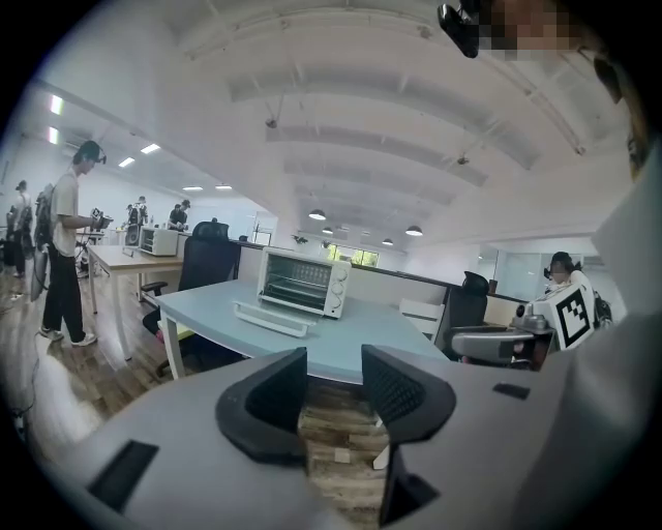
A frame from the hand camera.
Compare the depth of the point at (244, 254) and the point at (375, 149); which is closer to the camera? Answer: the point at (244, 254)
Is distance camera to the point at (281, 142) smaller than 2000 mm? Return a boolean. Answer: false
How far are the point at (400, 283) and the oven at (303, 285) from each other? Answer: 749 mm
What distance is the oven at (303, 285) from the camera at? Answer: 949 mm
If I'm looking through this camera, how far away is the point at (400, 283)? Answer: 1174 mm
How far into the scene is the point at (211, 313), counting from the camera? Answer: 485 mm
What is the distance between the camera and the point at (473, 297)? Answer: 996 mm
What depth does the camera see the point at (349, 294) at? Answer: 1199 mm
